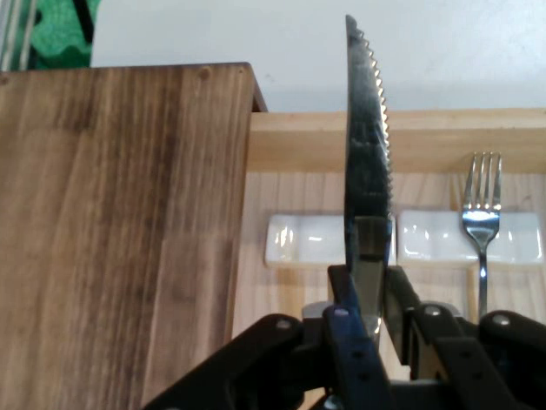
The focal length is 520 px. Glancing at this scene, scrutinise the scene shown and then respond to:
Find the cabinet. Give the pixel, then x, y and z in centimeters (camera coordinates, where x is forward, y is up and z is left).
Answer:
[115, 231], at (36.0, -1.8, 10.8)

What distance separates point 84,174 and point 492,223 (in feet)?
0.992

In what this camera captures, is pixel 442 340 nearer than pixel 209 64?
Yes

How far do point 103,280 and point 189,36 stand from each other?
0.312 meters

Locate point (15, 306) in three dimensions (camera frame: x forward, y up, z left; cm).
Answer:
(35.7, -6.9, 17.4)

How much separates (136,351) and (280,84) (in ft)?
0.982

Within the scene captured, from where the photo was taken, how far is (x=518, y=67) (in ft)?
1.588

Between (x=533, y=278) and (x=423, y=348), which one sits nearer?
(x=423, y=348)

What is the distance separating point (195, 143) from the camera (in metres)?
0.367

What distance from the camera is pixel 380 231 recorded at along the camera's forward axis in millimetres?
166

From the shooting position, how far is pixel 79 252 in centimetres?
36.1

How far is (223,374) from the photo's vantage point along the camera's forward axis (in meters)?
0.111

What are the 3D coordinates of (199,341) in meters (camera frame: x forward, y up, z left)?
(0.327, -0.085, 0.046)

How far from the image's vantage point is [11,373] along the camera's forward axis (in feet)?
1.126

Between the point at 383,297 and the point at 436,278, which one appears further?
the point at 436,278

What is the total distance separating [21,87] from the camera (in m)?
0.411

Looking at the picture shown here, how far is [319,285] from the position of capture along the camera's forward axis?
42.8 cm

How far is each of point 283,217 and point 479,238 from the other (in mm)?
151
